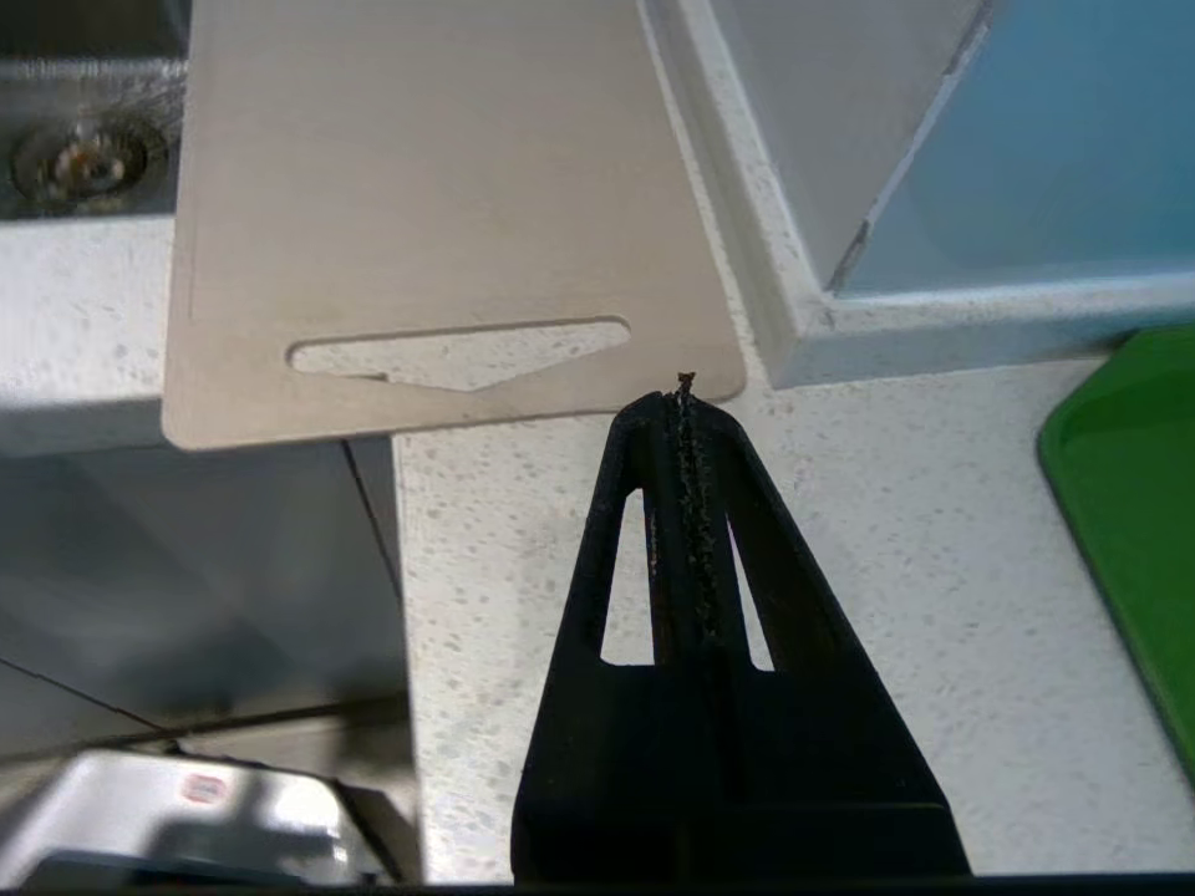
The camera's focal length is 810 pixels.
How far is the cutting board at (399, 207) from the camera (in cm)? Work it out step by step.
Real size ≈ 24.4 cm
Endpoints: (176, 227), (688, 182)
Size in pixels = √((688 − 176)² + (227 − 182)²) = 514 px
Distance = focal length × real size / size in pixels = 810 × 24.4 / 514 = 38.5 cm
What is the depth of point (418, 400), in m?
0.339
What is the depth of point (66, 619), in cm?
54.3
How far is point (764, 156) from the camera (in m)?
0.356
